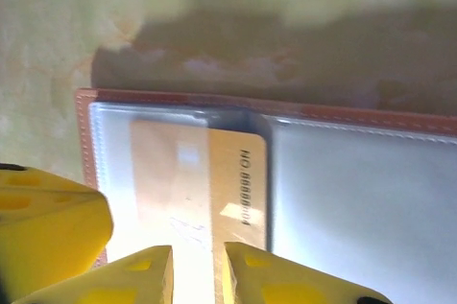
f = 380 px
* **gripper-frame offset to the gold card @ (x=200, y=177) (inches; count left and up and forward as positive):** (-0.1, 0.1, 1.4)
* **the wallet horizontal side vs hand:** right
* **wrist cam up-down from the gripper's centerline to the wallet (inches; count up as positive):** 0.5
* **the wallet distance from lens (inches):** 3.7
